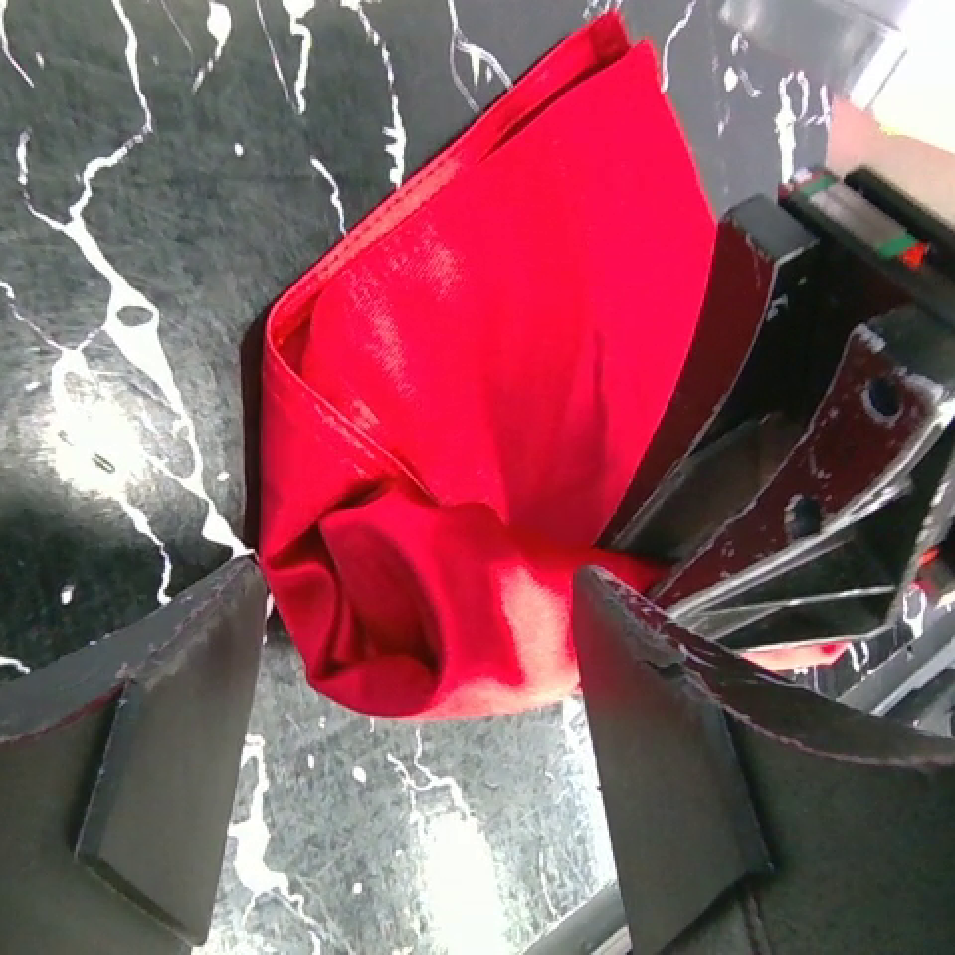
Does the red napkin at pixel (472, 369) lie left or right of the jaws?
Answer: right
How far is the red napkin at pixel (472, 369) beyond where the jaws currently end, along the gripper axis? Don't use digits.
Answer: seventy-five millimetres
